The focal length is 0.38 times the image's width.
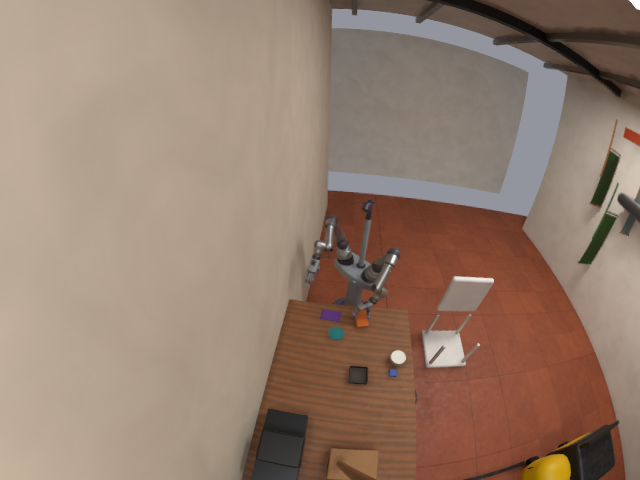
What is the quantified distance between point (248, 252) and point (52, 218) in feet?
2.646

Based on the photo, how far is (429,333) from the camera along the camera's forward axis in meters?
2.485

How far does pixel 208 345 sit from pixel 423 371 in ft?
7.614

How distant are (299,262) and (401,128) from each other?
15.631 ft

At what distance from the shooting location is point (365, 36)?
4087 mm

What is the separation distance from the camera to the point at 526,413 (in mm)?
1507

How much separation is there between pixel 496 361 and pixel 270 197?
9.822 feet

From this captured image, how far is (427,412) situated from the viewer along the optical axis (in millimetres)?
1796

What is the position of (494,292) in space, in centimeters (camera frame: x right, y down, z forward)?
(261.1, 78.5, 296.9)

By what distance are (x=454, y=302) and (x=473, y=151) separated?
5100 mm

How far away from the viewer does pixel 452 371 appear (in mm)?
2118

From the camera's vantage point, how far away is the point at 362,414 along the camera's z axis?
1.184 m

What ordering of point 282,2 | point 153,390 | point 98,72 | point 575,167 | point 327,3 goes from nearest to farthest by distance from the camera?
point 98,72
point 153,390
point 282,2
point 327,3
point 575,167

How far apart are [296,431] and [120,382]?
1.082 metres

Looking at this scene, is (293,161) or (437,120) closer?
(293,161)

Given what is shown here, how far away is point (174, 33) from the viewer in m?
0.330

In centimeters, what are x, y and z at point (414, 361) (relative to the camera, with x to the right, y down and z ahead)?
(101.0, 129.8, 226.8)

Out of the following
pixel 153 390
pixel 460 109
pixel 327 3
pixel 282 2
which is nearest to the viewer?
pixel 153 390

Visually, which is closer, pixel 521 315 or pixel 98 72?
pixel 98 72

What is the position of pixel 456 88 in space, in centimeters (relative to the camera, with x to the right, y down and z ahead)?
(324.9, -360.6, 442.9)

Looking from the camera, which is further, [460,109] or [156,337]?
[460,109]

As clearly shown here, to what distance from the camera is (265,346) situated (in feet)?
4.306

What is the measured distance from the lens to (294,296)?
7.001 feet
